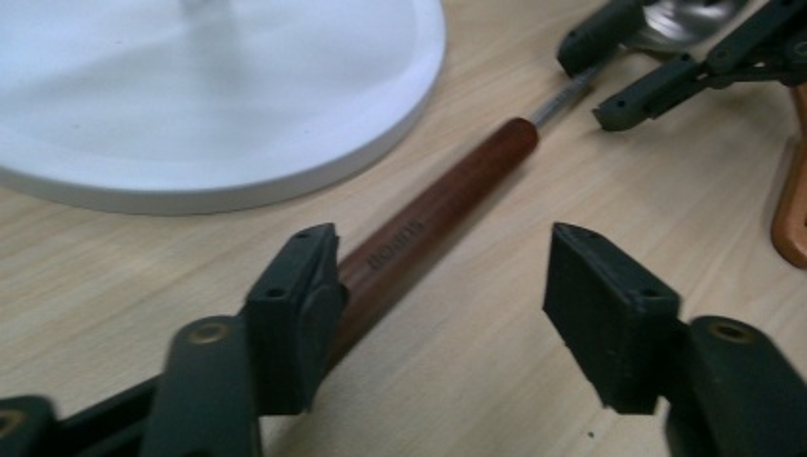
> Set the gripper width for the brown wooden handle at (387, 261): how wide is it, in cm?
1.8 cm
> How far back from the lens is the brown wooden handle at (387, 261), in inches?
4.9 in
